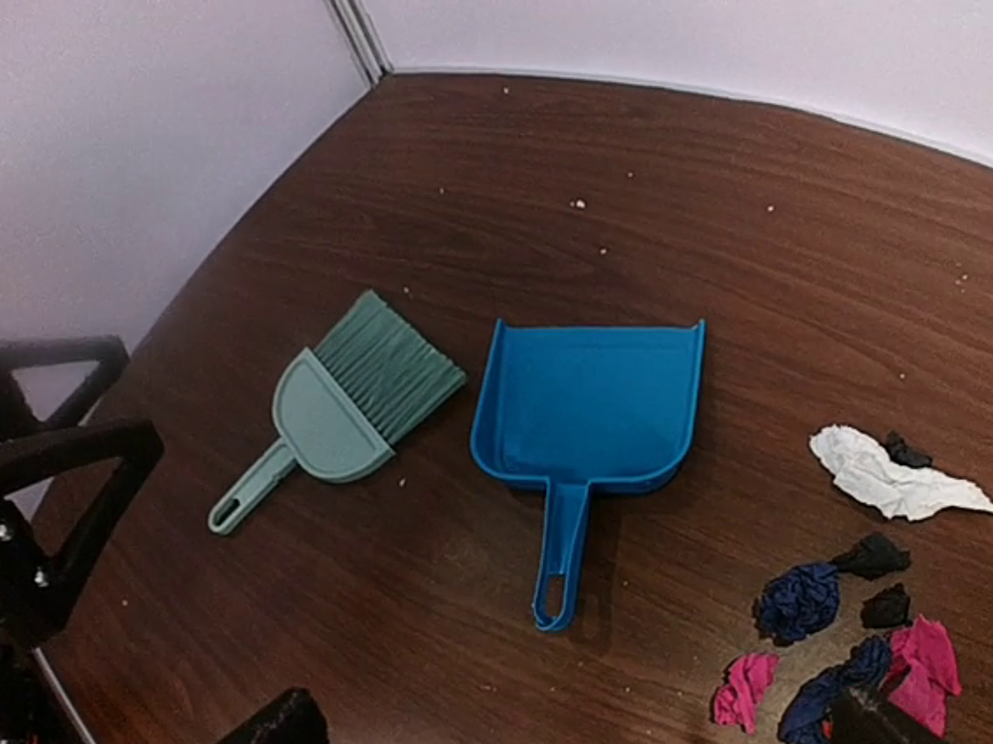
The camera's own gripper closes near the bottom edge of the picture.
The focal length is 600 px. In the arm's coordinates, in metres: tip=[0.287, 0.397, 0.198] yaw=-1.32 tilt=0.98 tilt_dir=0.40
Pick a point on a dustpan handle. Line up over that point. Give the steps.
Dustpan handle: at (561, 561)
Going straight down, the gripper lands at: (665, 737)
Offset right in the image: about -0.042 m
Offset up in the image: about 0.084 m
Image right, in the arm's axes = (cos(yaw), sin(yaw)) = (cos(-1.32), sin(-1.32)) = (0.248, -0.969)
Image up, in the arm's axes = (-sin(yaw), cos(yaw)) = (0.969, 0.248)
Move = offset right * image right + offset up * image up = -0.042 * (0.248, -0.969) + 0.084 * (0.969, 0.248) = (0.071, 0.062) m
Goal = tip + move = (0.287, 0.397) + (0.071, 0.062) = (0.358, 0.459) m
Distance to move = sqrt(0.071^2 + 0.062^2) = 0.094 m
Lined up to begin with (within 0.02 m)? 0.094 >= 0.02, so no
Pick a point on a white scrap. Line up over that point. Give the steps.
White scrap: at (897, 478)
Going straight down, the gripper lands at: (665, 737)
Offset right in the image: about 0.127 m
Offset up in the image: about 0.110 m
Image right, in the arm's axes = (cos(yaw), sin(yaw)) = (cos(-1.32), sin(-1.32)) = (0.248, -0.969)
Image up, in the arm's axes = (-sin(yaw), cos(yaw)) = (0.969, 0.248)
Move = offset right * image right + offset up * image up = 0.127 * (0.248, -0.969) + 0.110 * (0.969, 0.248) = (0.138, -0.096) m
Goal = tip + move = (0.287, 0.397) + (0.138, -0.096) = (0.425, 0.301) m
Distance to move = sqrt(0.138^2 + (-0.096)^2) = 0.168 m
Lined up to begin with (within 0.02 m)? 0.168 >= 0.02, so no
